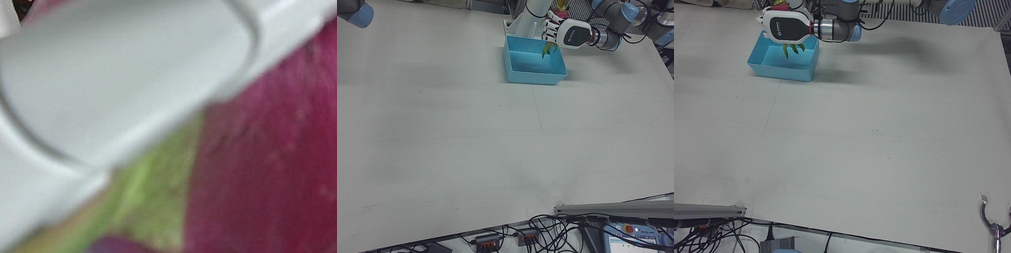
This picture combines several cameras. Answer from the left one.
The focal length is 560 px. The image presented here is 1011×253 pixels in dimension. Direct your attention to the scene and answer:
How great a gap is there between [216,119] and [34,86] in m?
0.03

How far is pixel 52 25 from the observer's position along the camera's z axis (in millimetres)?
66

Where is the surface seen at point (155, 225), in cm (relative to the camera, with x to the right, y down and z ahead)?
(-0.2, 1.4, 8.4)

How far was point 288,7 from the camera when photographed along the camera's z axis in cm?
6.5

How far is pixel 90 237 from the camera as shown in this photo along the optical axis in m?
0.07

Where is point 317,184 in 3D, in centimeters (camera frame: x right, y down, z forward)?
(2.1, 0.8, 7.9)

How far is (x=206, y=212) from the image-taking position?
0.271 feet

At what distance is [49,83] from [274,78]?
0.03 m

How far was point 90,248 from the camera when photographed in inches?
3.58

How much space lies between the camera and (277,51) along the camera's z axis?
6.8 centimetres

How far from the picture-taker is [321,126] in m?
0.08

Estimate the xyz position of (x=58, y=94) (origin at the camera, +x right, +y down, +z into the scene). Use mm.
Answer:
(-12, -3, 62)

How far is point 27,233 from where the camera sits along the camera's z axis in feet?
0.22

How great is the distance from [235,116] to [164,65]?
0.02 metres

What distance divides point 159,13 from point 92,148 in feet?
0.06

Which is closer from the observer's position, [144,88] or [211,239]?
[144,88]

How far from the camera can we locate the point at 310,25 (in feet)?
0.23

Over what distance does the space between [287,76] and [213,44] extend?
0.061 ft
